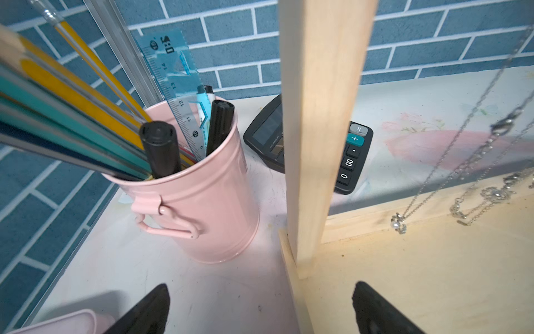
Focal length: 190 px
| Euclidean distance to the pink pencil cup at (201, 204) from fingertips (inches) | 2.4 |
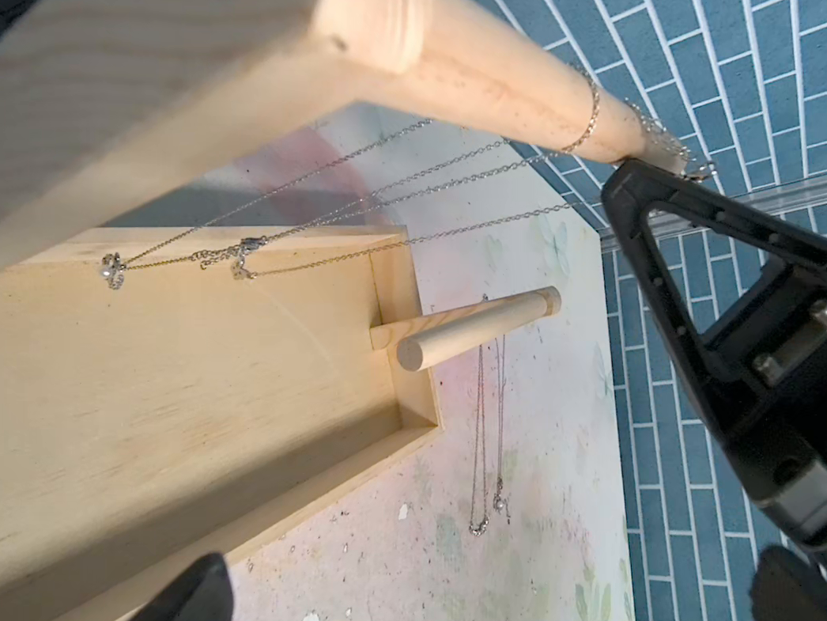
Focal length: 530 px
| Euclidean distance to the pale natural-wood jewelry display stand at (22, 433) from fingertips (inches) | 8.8 |
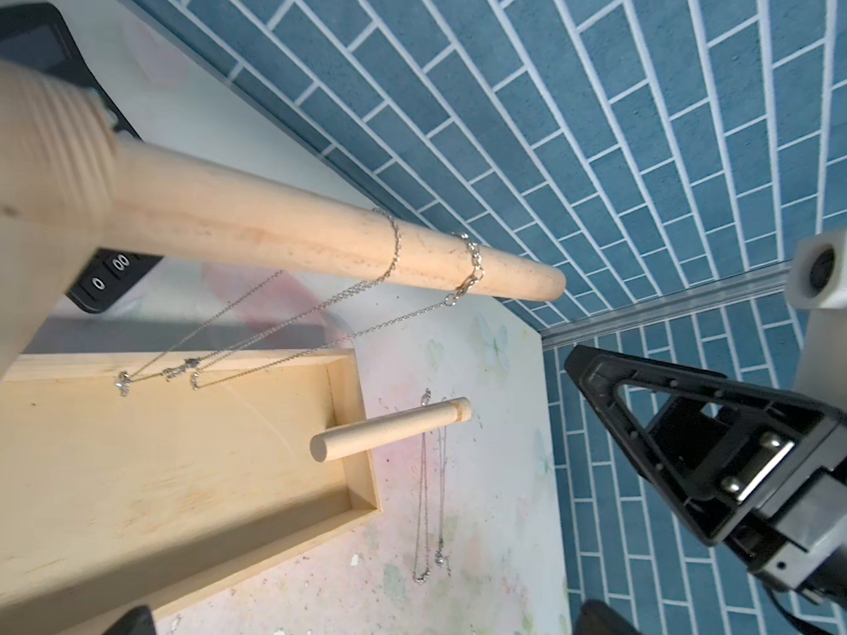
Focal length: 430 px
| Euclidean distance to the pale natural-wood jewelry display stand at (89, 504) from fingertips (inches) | 9.5 |
